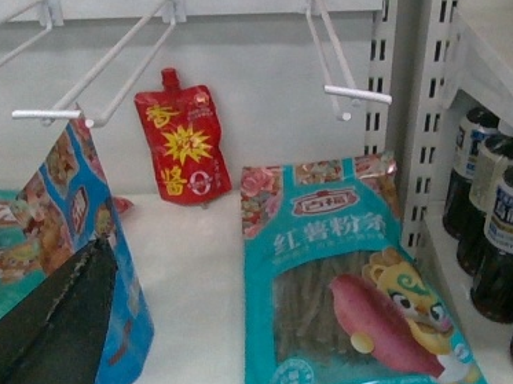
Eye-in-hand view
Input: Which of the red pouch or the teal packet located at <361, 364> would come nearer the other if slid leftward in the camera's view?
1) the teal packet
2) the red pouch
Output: 1
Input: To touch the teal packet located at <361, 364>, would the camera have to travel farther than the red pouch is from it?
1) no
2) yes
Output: 1
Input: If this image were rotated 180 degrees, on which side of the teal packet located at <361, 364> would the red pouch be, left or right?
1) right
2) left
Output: 1
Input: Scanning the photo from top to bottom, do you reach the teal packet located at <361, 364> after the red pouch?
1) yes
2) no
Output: 1
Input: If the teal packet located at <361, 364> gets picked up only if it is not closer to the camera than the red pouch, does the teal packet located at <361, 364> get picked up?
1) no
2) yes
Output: 1
